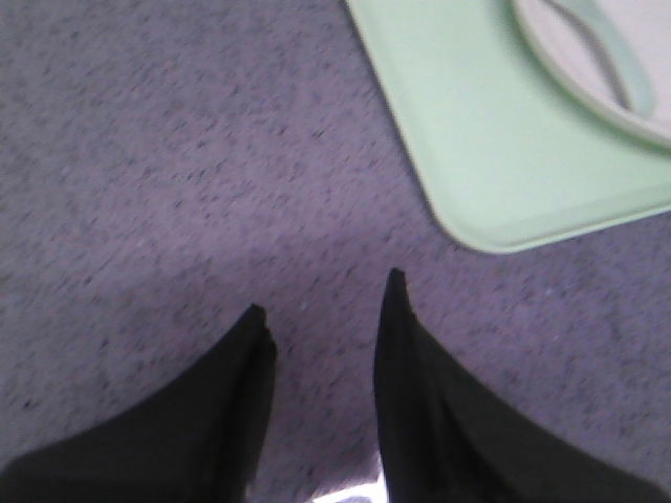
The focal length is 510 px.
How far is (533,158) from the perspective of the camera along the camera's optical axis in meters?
0.300

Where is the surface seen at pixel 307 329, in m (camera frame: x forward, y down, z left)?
(0.253, 0.050, 0.014)

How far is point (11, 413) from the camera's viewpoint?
0.743ft

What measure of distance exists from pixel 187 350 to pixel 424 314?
0.385ft

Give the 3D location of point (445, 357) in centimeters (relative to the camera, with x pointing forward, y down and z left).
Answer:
(9.8, 2.5, -2.1)

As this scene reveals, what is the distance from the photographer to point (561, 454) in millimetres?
69

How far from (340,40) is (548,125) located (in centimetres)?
13.6

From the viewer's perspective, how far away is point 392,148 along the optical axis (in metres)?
0.293

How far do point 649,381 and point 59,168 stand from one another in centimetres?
32.1

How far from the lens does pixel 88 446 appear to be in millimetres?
65

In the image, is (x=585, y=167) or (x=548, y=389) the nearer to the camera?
(x=548, y=389)

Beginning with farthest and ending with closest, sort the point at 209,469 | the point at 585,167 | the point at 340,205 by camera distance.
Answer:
the point at 585,167, the point at 340,205, the point at 209,469

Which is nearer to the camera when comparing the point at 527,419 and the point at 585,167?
the point at 527,419

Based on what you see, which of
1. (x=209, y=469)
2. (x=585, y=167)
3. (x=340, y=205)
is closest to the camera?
(x=209, y=469)

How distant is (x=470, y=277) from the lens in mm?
272

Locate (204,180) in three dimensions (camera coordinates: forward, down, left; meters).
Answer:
(0.274, -0.025, 0.070)

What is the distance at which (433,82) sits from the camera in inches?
12.21

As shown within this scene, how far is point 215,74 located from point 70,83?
0.078 m

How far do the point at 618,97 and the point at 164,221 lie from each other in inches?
11.04

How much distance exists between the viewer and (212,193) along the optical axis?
272 mm

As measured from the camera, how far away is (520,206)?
11.34 inches

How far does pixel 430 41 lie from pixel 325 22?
2.59 inches

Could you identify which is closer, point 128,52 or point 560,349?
point 560,349
